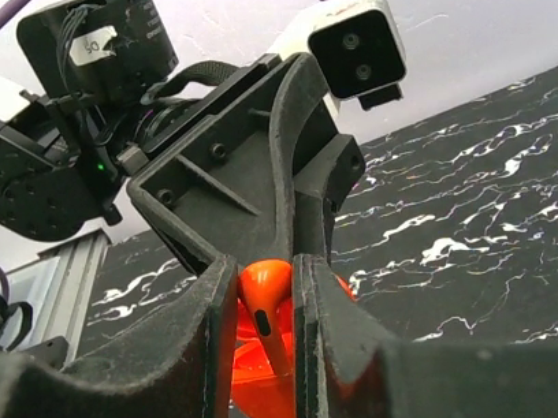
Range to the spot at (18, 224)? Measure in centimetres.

32.0

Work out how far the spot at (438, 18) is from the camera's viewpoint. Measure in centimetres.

66.5

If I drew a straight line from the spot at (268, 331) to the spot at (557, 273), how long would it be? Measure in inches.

13.2

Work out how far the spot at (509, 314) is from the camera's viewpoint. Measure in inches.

15.2

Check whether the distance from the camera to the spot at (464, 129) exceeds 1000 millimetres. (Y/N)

N

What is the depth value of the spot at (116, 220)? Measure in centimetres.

33.2

